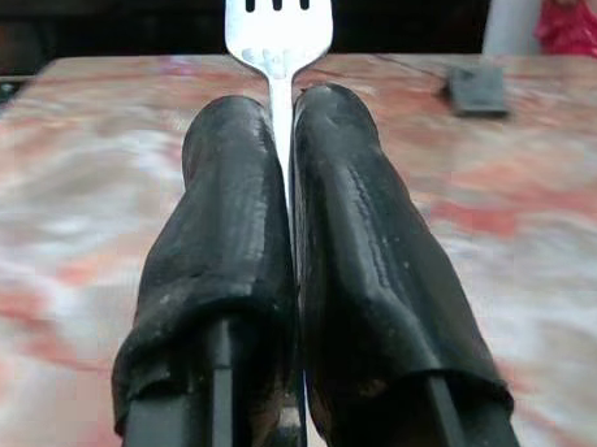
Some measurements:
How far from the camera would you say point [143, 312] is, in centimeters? 7
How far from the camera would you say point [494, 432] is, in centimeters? 7
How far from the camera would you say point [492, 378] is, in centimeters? 7
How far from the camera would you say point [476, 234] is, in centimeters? 38
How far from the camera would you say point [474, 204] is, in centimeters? 42
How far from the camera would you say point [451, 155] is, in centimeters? 51
